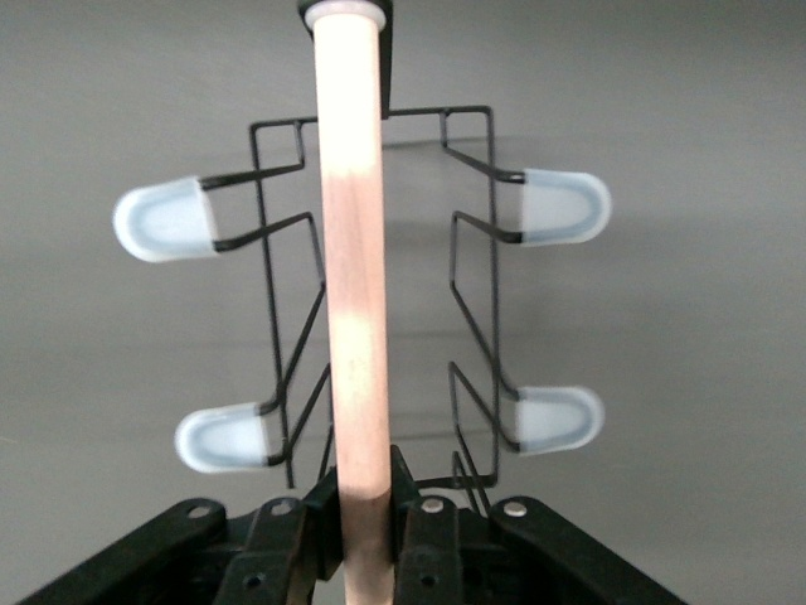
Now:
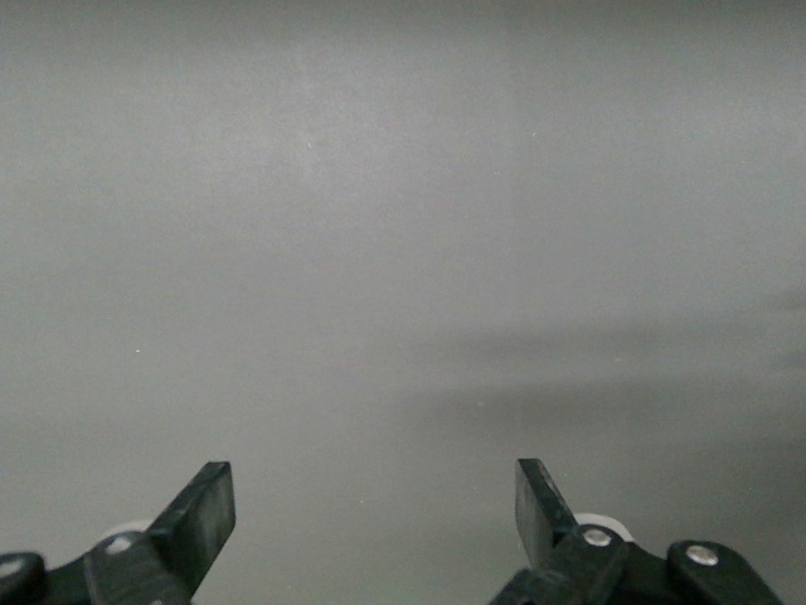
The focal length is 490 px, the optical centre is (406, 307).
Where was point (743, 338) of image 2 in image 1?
[765, 447]
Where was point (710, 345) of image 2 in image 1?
[724, 454]
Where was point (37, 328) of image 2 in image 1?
out of view
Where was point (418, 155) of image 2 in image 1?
hidden
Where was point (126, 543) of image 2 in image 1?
on the gripper
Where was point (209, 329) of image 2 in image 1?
[95, 415]
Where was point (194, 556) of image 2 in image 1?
on the gripper
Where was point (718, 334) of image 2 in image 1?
[735, 441]
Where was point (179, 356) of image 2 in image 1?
[57, 444]
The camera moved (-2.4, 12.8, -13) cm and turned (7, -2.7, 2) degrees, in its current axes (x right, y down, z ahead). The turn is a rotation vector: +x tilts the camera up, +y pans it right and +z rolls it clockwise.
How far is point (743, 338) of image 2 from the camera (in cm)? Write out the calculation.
Same point in image 1: (765, 447)
Lens distortion: small
Without the rotation = (765, 447) rotated by (-7, 2.7, -2) degrees = (825, 507)
Shift in y = 507 - 338 = 169 px
Pixels from centre = 507 - 307 = 200 px
Depth = (focal length * move down - pixels from centre * move ahead) / shift = (490 * 12.8 - 200 * (-13)) / 169 = (6272 - (-2600)) / 169 = 8872 / 169 = 52.5 cm
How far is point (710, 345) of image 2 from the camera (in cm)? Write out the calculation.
Same point in image 1: (724, 454)
Lens distortion: small
Without the rotation = (724, 454) rotated by (-7, 2.7, -2) degrees = (780, 516)
Shift in y = 516 - 345 = 171 px
Pixels from centre = 516 - 307 = 209 px
Depth = (focal length * move down - pixels from centre * move ahead) / shift = (490 * 12.8 - 209 * (-13)) / 171 = (6272 - (-2717)) / 171 = 8989 / 171 = 52.6 cm
